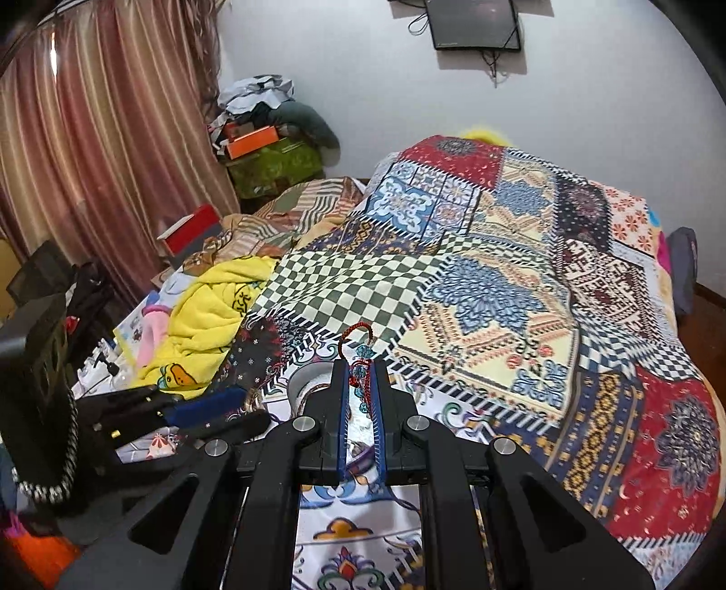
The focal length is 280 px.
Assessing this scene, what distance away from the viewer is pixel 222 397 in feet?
0.523

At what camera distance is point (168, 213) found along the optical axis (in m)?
1.423

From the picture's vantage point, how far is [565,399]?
0.565 feet

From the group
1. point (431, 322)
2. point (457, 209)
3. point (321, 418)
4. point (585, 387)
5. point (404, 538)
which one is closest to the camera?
point (321, 418)

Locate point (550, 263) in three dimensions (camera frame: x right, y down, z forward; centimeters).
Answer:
(33.7, -6.3, 39.2)

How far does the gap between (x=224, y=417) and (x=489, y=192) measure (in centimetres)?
62.1

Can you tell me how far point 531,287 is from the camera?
0.297 m

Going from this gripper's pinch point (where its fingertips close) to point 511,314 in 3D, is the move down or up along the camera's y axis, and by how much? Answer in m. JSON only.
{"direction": "up", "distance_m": 0.022}

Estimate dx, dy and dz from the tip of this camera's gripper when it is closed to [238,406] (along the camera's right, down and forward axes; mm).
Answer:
(-78, 35, 38)

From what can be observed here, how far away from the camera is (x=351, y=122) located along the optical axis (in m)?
1.404

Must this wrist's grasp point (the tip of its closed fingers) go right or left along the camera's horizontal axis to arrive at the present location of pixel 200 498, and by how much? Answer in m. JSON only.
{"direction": "left", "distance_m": 0.037}

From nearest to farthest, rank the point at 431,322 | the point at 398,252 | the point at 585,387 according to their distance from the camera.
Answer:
1. the point at 585,387
2. the point at 431,322
3. the point at 398,252

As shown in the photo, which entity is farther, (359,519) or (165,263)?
(165,263)

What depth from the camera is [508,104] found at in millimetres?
897

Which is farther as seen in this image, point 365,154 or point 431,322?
point 365,154

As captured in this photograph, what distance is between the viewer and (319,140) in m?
1.489

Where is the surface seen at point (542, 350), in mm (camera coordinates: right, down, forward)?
(177, 47, 216)

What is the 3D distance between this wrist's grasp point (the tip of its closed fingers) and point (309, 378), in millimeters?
121

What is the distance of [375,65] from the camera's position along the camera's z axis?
106.6cm

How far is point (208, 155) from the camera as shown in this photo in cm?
145.4

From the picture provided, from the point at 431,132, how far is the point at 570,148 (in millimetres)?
719

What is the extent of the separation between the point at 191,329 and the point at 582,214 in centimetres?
81.8

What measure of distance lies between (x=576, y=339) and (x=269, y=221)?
945 mm

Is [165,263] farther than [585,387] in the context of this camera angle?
Yes

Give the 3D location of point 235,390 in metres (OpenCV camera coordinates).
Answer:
(-0.078, 0.060, 0.168)

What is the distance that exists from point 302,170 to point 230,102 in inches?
25.48

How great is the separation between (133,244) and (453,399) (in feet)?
5.807
